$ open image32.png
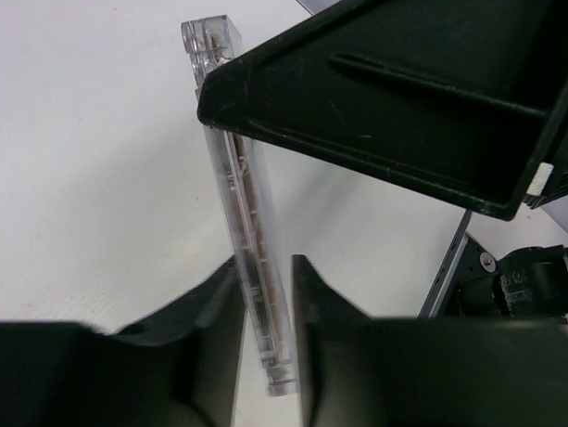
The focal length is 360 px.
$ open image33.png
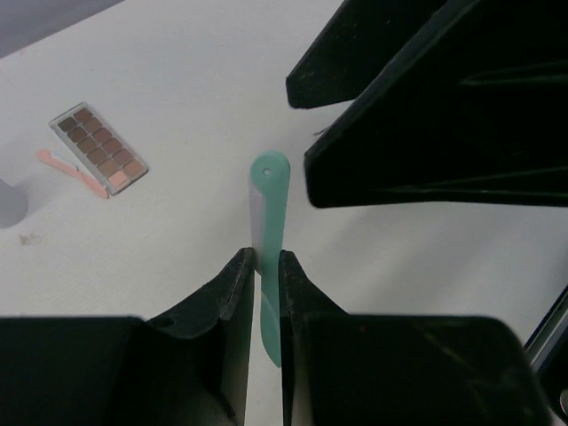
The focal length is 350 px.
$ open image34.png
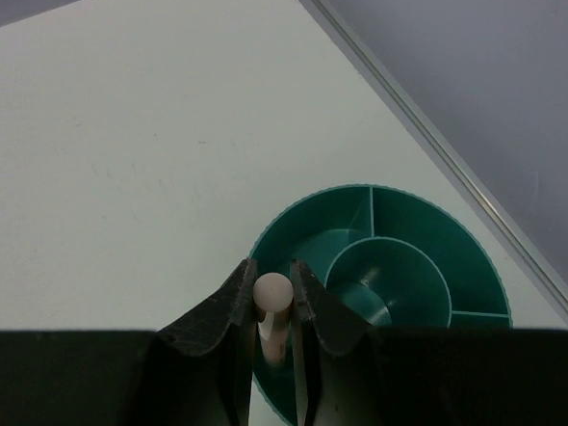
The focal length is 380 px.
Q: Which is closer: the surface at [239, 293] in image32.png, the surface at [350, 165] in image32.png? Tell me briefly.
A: The surface at [350, 165] in image32.png is nearer the lens.
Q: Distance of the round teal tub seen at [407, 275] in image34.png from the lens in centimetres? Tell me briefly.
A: Maybe 21.6 centimeters.
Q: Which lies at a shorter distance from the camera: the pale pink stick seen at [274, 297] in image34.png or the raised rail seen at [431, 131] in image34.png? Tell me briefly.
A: The pale pink stick is closest.
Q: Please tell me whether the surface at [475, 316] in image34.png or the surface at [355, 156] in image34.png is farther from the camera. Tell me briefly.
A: The surface at [355, 156] in image34.png, I'd say.
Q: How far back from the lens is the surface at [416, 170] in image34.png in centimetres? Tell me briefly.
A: About 35.0 centimeters from the camera.
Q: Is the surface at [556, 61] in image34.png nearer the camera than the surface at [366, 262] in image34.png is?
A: No.
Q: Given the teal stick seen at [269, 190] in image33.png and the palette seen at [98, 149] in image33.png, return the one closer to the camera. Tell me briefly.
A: The nearer one is the teal stick.
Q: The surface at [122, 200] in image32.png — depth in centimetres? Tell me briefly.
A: Somewhere near 34.9 centimeters.
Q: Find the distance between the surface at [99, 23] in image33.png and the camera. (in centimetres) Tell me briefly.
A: Roughly 49.5 centimeters from the viewpoint.
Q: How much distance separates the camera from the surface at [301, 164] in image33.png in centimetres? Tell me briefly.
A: Roughly 42.4 centimeters from the viewpoint.
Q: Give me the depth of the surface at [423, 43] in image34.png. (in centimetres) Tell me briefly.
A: It's roughly 38.8 centimeters from the lens.
